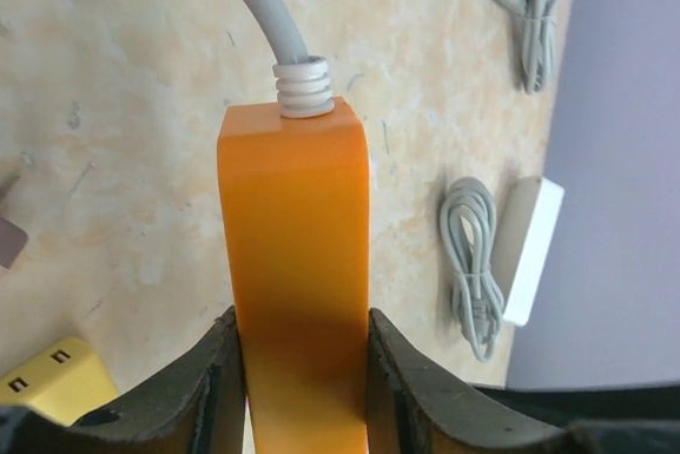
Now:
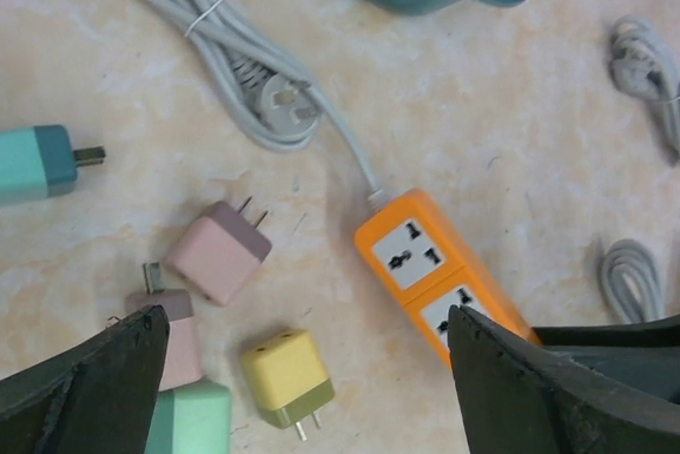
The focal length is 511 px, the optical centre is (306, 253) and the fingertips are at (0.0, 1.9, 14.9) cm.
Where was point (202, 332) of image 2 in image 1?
out of view
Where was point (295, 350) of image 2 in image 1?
[75, 386]
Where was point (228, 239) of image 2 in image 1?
out of view
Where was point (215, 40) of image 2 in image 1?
out of view
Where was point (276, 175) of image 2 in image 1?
[37, 100]
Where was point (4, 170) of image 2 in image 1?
out of view
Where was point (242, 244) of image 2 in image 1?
out of view
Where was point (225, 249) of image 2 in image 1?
out of view
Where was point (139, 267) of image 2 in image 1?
out of view
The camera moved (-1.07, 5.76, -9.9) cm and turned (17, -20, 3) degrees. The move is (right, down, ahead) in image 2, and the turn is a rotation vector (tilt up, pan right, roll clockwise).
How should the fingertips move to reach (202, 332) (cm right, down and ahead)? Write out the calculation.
Match in image 1: out of view, so can't triangulate
Depth by eye: about 29.1 cm
Right of the camera = (x - centre x) * depth / focal length = (202 - 306) * 29.1 / 511 = -5.9 cm
Down from the camera = (y - centre y) * depth / focal length = (332 - 253) * 29.1 / 511 = 4.5 cm
From the fingertips = (right, down, depth) - fingertips = (-5.9, 4.5, 29.1) - (0.0, 1.9, 14.9) = (-5.9, 2.6, 14.2) cm
Between the fingers? no
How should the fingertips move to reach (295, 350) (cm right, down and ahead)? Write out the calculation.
Match in image 1: (75, 386)
Lens distortion: small
Without the rotation = (75, 386) rotated by (-17, 20, -3) degrees = (264, 555)
Shift in y = 555 - 350 = 205 px
Pixels from centre = 555 - 253 = 302 px
Depth = (focal length * move down - pixels from centre * move ahead) / shift = (511 * 5.76 - 302 * (-9.9)) / 205 = (2943.36 - (-2989.8)) / 205 = 5933.16 / 205 = 28.9 cm
Right of the camera = (x - centre x) * depth / focal length = (295 - 306) * 28.9 / 511 = -0.6 cm
Down from the camera = (y - centre y) * depth / focal length = (350 - 253) * 28.9 / 511 = 5.5 cm
From the fingertips = (right, down, depth) - fingertips = (-0.6, 5.5, 28.9) - (0.0, 1.9, 14.9) = (-0.6, 3.6, 14.0) cm
Between the fingers? no
